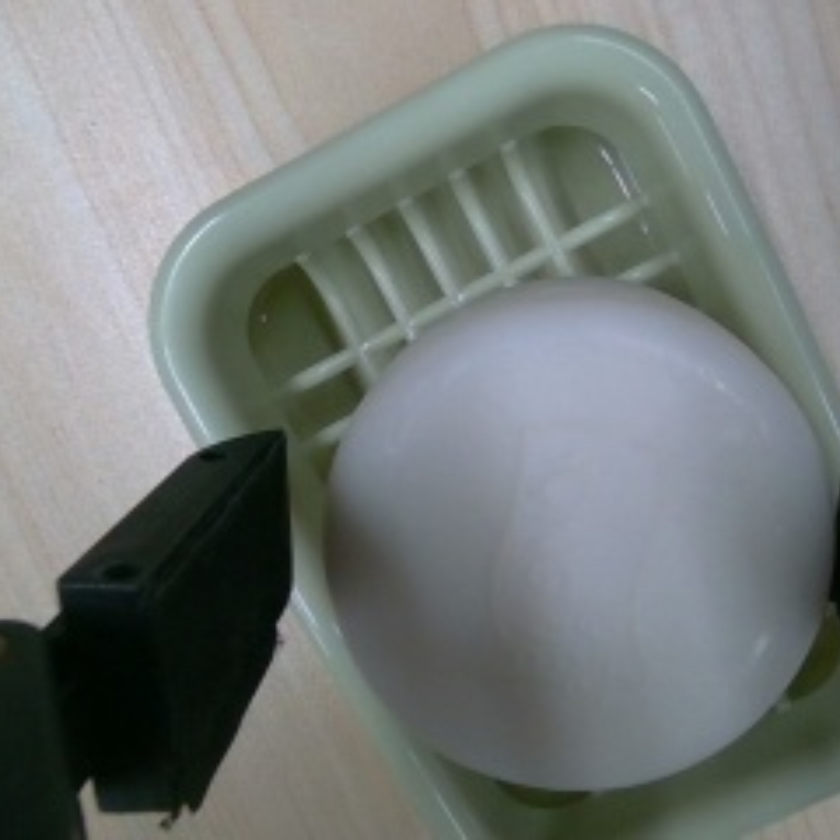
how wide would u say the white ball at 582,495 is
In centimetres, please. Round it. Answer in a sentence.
The width across the white ball at 582,495 works out to 5 cm.
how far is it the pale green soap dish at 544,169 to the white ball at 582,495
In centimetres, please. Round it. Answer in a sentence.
The Euclidean distance from the pale green soap dish at 544,169 to the white ball at 582,495 measures 6 cm.
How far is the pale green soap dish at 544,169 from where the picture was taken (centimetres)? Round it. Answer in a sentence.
The depth of the pale green soap dish at 544,169 is 12 cm.
